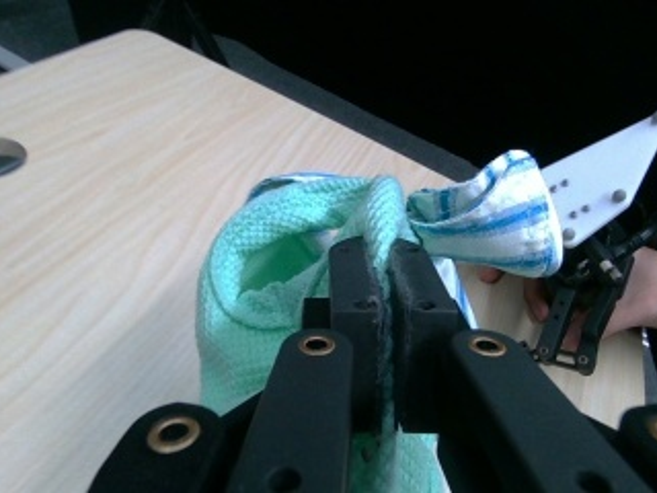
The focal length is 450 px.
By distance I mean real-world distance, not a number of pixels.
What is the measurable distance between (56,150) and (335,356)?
0.372 metres

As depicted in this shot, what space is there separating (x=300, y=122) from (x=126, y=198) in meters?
0.198

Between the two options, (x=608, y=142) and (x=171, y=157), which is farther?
(x=171, y=157)

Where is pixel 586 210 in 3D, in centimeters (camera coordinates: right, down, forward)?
(14.3, -2.0, 24.5)

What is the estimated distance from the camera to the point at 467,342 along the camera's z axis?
0.071 metres

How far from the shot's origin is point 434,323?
7.5 centimetres

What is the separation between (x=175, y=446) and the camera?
54mm

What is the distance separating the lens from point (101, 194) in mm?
335

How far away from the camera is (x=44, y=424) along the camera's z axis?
0.744 ft

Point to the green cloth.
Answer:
(296,270)

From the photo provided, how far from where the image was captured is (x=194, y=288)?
30.0cm

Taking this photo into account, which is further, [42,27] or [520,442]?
[42,27]

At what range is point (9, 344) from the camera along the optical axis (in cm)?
24.8

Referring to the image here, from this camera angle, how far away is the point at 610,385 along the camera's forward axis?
328 mm

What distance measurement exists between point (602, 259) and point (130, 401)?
28.0 centimetres

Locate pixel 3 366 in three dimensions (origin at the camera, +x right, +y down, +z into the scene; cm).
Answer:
(-17.6, 6.5, 24.0)

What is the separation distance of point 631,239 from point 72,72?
0.484 meters

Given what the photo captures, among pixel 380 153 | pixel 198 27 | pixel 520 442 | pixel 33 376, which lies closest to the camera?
pixel 520 442
